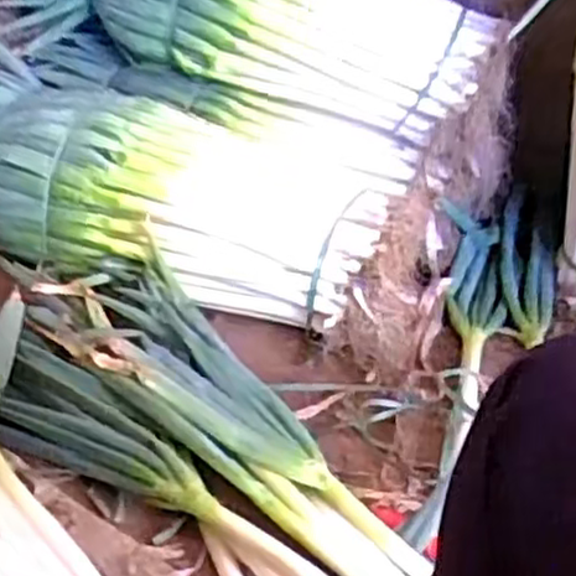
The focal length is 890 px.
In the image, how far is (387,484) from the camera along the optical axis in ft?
3.289

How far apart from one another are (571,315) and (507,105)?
30.9 cm

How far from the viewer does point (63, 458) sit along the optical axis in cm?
99.1

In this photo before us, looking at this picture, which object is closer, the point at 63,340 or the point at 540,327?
the point at 63,340

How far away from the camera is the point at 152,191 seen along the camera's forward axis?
122.7cm

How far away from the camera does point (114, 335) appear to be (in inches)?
42.78

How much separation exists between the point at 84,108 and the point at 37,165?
0.118 metres

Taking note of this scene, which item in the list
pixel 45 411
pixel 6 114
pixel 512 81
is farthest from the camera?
pixel 6 114

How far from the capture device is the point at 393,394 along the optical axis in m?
1.097

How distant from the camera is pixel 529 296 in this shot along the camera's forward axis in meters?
1.288

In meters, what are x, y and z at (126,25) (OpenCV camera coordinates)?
(-0.252, -0.408, 1.407)

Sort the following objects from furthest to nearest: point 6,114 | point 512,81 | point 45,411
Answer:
1. point 6,114
2. point 512,81
3. point 45,411

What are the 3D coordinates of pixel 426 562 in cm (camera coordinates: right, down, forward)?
(14.3, 28.3, 90.3)

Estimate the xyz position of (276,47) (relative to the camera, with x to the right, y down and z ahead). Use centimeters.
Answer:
(-1.8, -35.1, 134.0)

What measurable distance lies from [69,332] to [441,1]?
63.7 centimetres

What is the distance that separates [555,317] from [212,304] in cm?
48.3

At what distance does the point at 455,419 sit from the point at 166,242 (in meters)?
0.453

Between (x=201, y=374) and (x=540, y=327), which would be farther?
(x=540, y=327)

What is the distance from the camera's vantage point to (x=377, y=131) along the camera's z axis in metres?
1.403

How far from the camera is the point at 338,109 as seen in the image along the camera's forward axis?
4.635ft

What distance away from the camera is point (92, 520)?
0.951 m

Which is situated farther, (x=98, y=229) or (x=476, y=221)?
(x=476, y=221)

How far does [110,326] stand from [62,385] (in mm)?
104
